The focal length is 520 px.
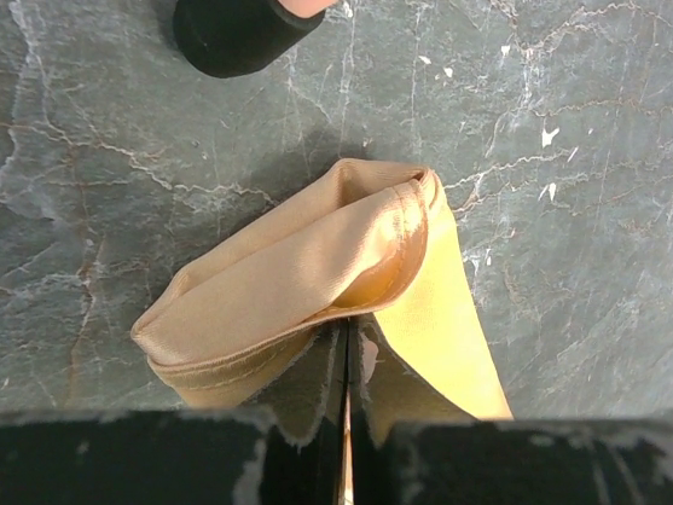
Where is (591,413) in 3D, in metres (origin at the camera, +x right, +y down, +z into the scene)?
(0.169, 0.107, 0.338)

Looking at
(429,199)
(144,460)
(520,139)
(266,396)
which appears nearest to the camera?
(144,460)

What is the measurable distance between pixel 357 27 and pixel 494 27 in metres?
0.054

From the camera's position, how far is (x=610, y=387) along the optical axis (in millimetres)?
346

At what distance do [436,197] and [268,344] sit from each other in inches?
2.28

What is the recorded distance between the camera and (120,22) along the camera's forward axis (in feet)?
0.317

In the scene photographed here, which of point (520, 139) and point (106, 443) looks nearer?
point (106, 443)

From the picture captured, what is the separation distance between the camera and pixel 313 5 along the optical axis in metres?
0.085

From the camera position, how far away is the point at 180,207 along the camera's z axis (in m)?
0.116

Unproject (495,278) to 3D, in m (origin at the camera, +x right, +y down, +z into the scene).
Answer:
(0.064, 0.010, 0.206)

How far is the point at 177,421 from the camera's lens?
3.4 cm

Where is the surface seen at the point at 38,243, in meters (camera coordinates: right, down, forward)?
(-0.057, -0.002, 0.102)

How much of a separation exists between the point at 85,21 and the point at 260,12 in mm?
33

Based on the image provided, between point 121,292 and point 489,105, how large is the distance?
0.406 ft

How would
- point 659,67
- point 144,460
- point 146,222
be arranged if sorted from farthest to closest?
point 659,67
point 146,222
point 144,460

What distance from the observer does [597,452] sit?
0.103 feet

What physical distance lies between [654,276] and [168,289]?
12.29 inches

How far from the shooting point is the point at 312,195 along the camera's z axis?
130 millimetres

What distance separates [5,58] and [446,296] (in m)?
0.125

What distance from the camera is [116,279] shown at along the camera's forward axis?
113 mm

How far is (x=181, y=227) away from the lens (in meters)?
0.118

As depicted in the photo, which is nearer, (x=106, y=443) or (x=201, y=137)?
(x=106, y=443)

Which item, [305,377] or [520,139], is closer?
[305,377]
